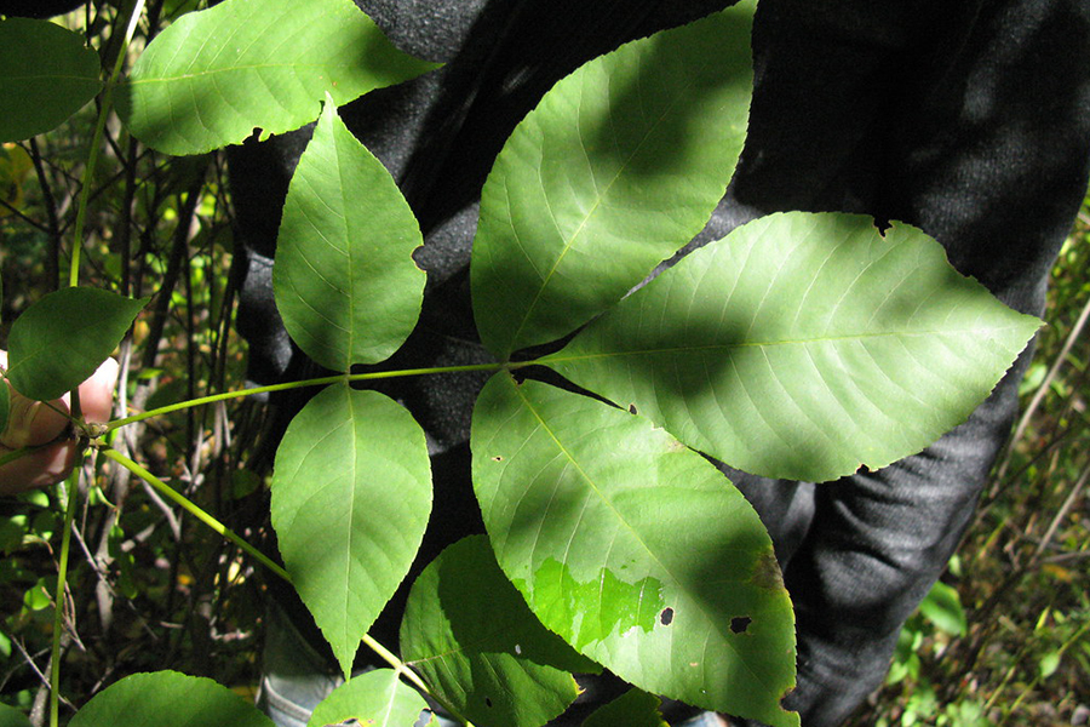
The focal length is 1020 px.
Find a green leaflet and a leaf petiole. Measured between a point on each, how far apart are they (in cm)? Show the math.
Green leaflet: at (802, 347), depth ≈ 32.9 cm
Leaf petiole: at (308, 383), depth ≈ 34.1 cm
Gap across the image ≈ 16.2 cm
Depth gap = 34.1 - 32.9 = 1.2 cm
Distance = √(gap across the image² + depth gap²) = √(16.2² + 1.2²) = 16.2 cm
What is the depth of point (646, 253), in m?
0.333
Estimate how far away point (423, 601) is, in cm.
38.9
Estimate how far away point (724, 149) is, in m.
0.321
